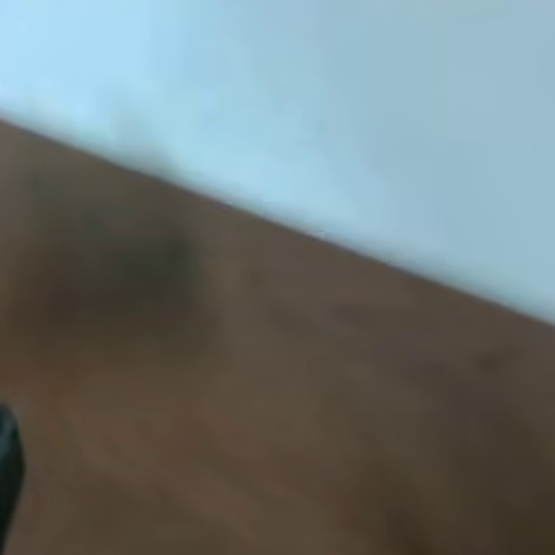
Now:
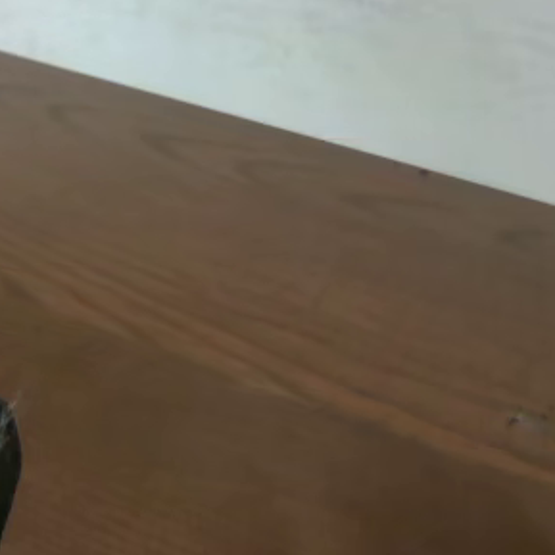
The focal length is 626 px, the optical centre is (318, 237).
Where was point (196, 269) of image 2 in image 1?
[208, 405]
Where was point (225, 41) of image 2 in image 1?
[241, 143]
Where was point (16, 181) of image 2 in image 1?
[57, 303]
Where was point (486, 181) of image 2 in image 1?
[475, 281]
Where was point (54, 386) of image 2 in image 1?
[93, 538]
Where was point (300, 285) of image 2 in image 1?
[294, 419]
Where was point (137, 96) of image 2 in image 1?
[162, 184]
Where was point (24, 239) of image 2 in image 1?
[65, 374]
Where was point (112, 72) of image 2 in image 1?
[139, 156]
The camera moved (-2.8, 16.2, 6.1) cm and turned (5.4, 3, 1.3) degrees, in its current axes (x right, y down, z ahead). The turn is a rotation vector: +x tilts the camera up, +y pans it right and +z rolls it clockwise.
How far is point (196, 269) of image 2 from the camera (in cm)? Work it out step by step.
Match in image 1: (208, 405)
Lens distortion: small
Corrected for the turn = (208, 405) rotated by (-5.4, -3, -1.3) degrees = (175, 475)
Parallax in y = 475 − 269 = 206 px
Pixels from centre = 475 − 237 = 238 px
Depth = (focal length × move down − pixels from centre × move ahead) ÷ parallax = (626 × 16.2 − 238 × 6.1) ÷ 206 = (10141.2 − 1451.8) ÷ 206 = 8689.4 ÷ 206 = 42.2 cm
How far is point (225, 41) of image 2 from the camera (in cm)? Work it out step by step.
Match in image 1: (241, 143)
Lens distortion: small
Corrected for the turn = (241, 143) rotated by (-5.4, -3, -1.3) degrees = (207, 204)
Parallax in y = 204 − 41 = 163 px
Pixels from centre = 204 − 237 = -33 px
Depth = (focal length × move down − pixels from centre × move ahead) ÷ parallax = (626 × 16.2 − (-33) × 6.1) ÷ 163 = (10141.2 − (-201.3)) ÷ 163 = 10342.5 ÷ 163 = 63.5 cm
